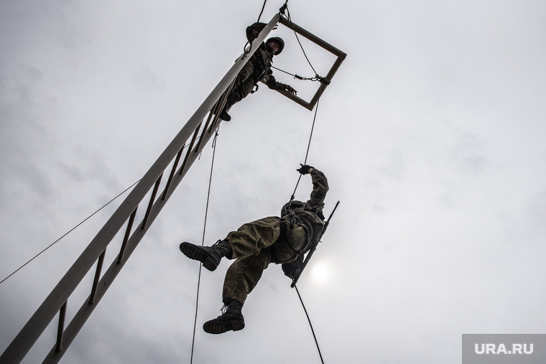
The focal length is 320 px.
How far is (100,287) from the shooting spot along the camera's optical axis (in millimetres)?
2678

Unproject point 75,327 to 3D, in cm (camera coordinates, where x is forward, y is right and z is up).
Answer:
(243, -149, -110)

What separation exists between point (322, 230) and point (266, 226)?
1.79m

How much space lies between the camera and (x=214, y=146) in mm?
5426

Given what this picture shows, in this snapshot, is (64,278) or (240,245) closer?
(64,278)

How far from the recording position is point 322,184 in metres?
5.38

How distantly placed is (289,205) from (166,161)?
318 centimetres

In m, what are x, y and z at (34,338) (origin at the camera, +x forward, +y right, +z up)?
(1.63, -1.20, -0.79)

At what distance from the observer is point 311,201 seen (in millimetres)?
5277

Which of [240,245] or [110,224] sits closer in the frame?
[110,224]

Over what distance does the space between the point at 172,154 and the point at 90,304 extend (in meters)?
1.34

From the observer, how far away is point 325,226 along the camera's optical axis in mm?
5391

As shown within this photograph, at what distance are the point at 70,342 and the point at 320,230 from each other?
340 centimetres

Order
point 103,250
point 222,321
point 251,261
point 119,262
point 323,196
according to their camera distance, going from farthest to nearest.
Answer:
point 323,196, point 251,261, point 222,321, point 119,262, point 103,250

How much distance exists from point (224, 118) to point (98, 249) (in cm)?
297

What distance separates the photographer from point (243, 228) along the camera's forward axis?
351cm

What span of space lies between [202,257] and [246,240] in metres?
0.70

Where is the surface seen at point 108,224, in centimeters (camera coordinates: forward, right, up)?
(204, -104, -27)

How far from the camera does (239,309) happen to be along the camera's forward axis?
3.68m

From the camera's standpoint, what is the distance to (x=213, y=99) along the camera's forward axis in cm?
296

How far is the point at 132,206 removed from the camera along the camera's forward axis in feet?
7.16

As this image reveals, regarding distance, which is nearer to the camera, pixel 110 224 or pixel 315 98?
pixel 110 224

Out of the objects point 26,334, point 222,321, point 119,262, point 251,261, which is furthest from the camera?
point 251,261
